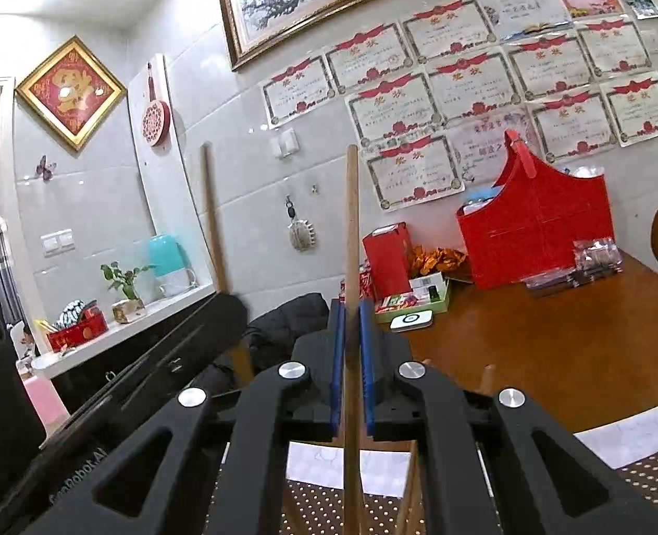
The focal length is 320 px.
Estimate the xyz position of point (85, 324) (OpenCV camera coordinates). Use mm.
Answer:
(-873, 231, 901)

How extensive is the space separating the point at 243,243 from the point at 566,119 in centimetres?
125.2

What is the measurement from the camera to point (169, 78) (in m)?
1.255

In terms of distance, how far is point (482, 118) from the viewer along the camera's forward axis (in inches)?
30.88

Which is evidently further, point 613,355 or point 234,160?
point 234,160

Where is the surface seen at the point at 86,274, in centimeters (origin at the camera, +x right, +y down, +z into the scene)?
(-108.3, 6.5, 114.1)

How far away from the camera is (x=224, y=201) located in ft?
4.205

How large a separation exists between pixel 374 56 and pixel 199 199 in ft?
3.127

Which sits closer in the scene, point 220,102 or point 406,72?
point 406,72

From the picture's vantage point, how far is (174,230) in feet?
4.771

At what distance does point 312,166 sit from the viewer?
106.1 cm

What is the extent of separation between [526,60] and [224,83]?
1128 mm

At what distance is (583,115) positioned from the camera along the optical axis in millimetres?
641

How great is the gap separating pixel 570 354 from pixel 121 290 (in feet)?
4.977

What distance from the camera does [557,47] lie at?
601 mm

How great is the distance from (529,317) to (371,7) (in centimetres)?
102.0

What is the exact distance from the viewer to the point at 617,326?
0.364m

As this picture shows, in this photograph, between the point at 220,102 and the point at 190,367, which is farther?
the point at 220,102

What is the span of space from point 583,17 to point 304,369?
3.838ft

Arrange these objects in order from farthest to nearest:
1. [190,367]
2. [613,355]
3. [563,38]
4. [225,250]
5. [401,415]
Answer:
[225,250] → [563,38] → [613,355] → [190,367] → [401,415]

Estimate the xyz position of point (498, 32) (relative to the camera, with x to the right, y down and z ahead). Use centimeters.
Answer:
(49.6, -68.4, 66.7)

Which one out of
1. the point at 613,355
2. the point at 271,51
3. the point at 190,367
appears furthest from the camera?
the point at 271,51

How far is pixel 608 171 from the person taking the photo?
655 mm
